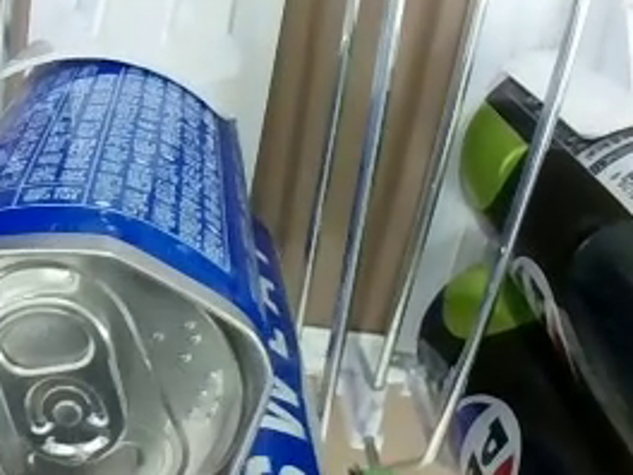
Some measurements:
Q1. I want to know how far the point at (173, 401) is from the camera. Measure in centimeters. Return JSON.
A1. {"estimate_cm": 10.5}

Q2. I want to know how far the point at (197, 452) is from the camera. Measure in centimeters. Return JSON.
A2. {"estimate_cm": 10.8}

Q3. I want to know how far the point at (423, 303) is from the camera. Measure in centimeters. Return JSON.
A3. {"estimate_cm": 26.4}

